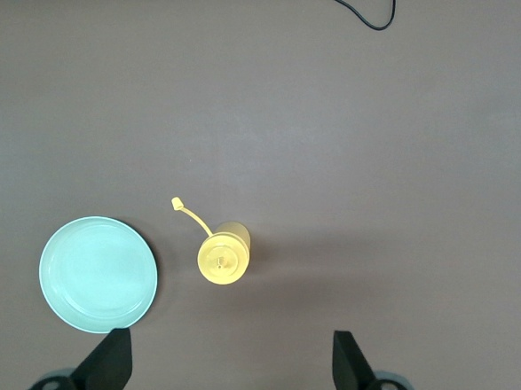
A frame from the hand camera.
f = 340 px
(1) am i left of the yellow bottle at column 223, row 256
Solution: No
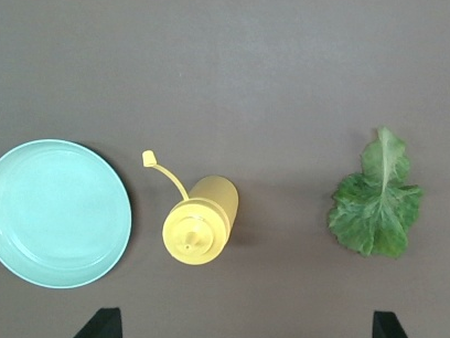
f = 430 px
(2) am i left of the green lettuce leaf
Solution: Yes
